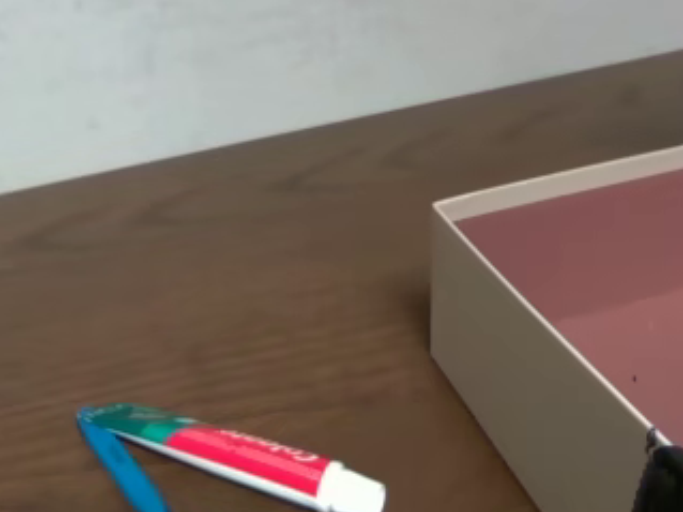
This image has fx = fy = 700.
How far into the scene is pixel (172, 305), counting from the camera? Tell me briefly.
Answer:
Approximately 42.3 cm.
How far does pixel (482, 219) lie from the point of view of this shot? Tell me briefly.
Answer:
It's about 33.5 cm away.
Estimate depth: pixel (185, 483). Tell me briefly.
Answer:
It's about 30.8 cm away.
Out of pixel (352, 258) and pixel (611, 307), which one is the farther away? Tell me briefly.
Answer:
Probably pixel (352, 258).
How much distance separates the camera from pixel (564, 416)? Tell me briefly.
Answer:
24.4 cm from the camera.
Give me the depth of pixel (300, 326). Tell me briefly.
Answer:
About 39.8 cm.
